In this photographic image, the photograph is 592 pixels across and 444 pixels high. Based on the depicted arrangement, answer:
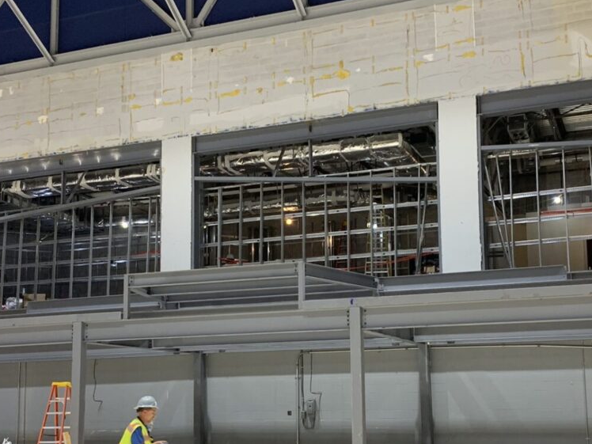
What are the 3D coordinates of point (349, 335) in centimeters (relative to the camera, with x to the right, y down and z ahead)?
(90, 191, 1376)

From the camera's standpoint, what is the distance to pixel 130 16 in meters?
19.9

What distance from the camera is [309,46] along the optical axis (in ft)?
57.8

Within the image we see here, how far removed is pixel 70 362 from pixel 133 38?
768 cm

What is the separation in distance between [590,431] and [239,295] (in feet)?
22.8

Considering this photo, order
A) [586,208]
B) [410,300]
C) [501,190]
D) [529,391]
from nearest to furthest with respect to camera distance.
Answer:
[410,300]
[529,391]
[501,190]
[586,208]

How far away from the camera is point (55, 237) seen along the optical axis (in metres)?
20.1

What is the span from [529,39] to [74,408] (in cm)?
1073

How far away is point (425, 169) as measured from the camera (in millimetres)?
19946

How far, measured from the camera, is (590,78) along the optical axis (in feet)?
49.8

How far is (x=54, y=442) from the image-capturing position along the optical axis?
61.1 ft

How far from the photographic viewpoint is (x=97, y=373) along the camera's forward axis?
19.0 meters

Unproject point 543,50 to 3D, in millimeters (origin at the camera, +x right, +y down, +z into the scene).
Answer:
(4666, -3223, 15649)

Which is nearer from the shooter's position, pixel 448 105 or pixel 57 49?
pixel 448 105

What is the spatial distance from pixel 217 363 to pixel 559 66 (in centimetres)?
921

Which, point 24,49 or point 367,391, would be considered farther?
point 24,49

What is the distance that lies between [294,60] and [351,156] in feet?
8.99

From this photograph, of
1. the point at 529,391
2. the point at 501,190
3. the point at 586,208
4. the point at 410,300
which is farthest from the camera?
the point at 586,208

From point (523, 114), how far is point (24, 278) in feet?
45.1

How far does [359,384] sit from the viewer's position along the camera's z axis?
1232cm

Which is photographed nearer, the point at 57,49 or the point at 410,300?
the point at 410,300

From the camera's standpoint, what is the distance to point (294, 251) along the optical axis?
22.4m

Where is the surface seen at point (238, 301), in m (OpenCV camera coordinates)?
(-1.11, 1.57, 16.07)
